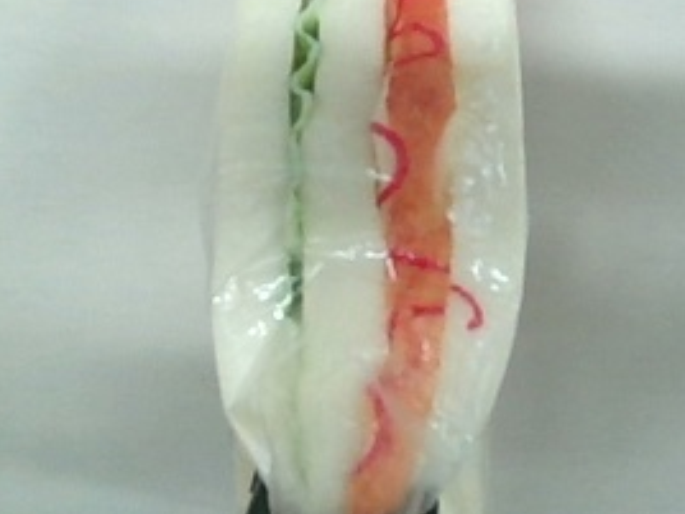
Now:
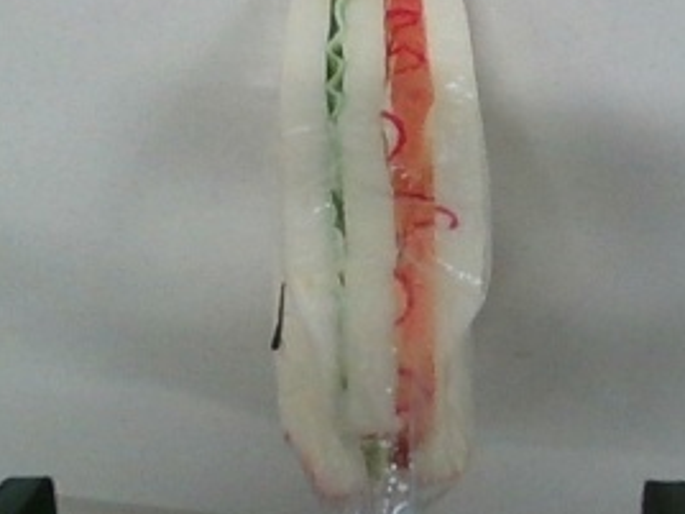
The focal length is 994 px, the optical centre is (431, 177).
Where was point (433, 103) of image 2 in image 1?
moved
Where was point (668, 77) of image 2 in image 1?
out of view
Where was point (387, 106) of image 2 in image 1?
moved
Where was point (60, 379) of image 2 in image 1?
hidden
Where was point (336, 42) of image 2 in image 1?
moved
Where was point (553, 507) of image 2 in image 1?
out of view
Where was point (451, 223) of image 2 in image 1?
moved
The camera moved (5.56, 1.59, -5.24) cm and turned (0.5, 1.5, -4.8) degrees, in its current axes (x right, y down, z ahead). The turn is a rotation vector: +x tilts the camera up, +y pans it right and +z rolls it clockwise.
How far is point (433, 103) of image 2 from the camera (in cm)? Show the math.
Same point in image 1: it moved, so can't triangulate
Depth ≈ 24.4 cm
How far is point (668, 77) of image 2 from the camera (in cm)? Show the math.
Same point in image 1: out of view, so can't triangulate
Depth ≈ 30.0 cm
